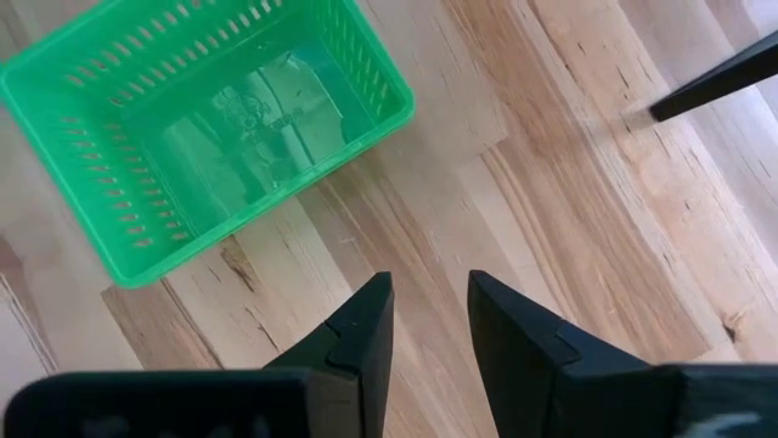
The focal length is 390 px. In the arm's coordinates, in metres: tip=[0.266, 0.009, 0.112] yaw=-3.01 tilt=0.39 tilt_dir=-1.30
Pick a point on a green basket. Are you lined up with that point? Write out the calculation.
Green basket: pixel (192, 104)
Where the gripper would land: (424, 257)
Offset right in the image ≈ -0.137 m
Offset up in the image ≈ 0.089 m
Image right, in the arm's axes = (cos(yaw), sin(yaw)) = (cos(-3.01), sin(-3.01)) = (-0.991, -0.131)
Image up, in the arm's axes = (-sin(yaw), cos(yaw)) = (0.131, -0.991)
Move = offset right × image right + offset up × image up = -0.137 × (-0.991, -0.131) + 0.089 × (0.131, -0.991) = (0.147, -0.070) m
Target = tip + move = (0.266, 0.009) + (0.147, -0.070) = (0.413, -0.061) m
Length of the move = √(0.147² + (-0.070)²) = 0.163 m
Lined up (within 0.02 m)? 0.163 ≥ 0.02, so no
